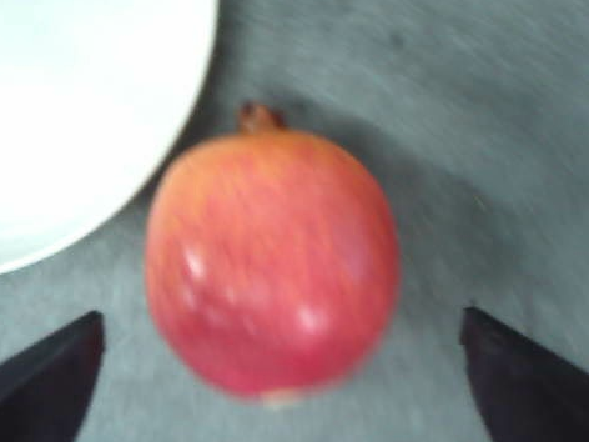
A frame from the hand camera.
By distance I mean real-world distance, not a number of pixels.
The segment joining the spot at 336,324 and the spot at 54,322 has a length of 13.0 cm.
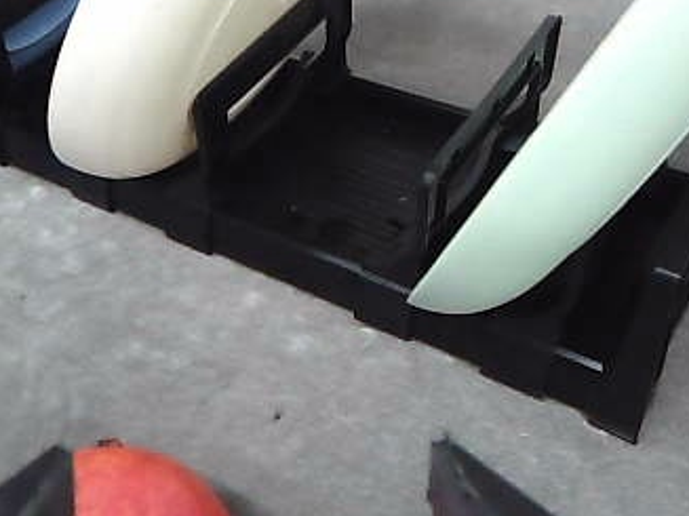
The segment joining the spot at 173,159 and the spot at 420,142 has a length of 11.9 cm.
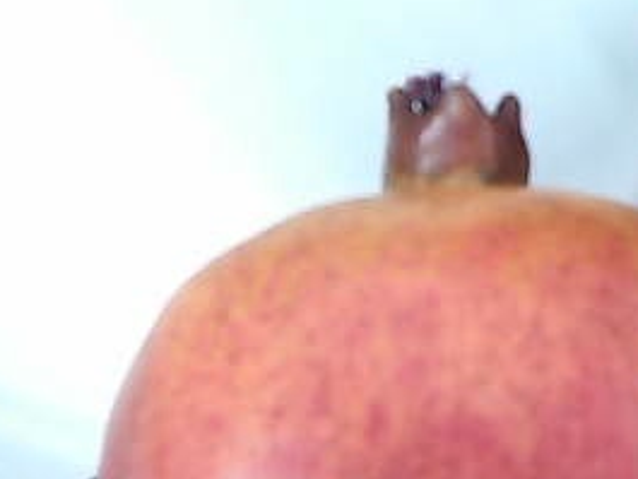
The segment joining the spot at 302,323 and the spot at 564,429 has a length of 2.3 cm.
